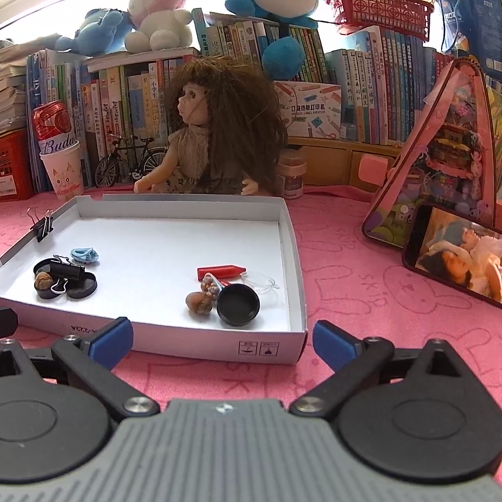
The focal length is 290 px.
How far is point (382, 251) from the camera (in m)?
0.324
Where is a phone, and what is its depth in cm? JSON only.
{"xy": [476, 259], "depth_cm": 23.8}
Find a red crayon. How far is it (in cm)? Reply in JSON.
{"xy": [228, 272], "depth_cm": 28.1}
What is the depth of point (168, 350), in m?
0.199
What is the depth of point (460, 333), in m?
0.202
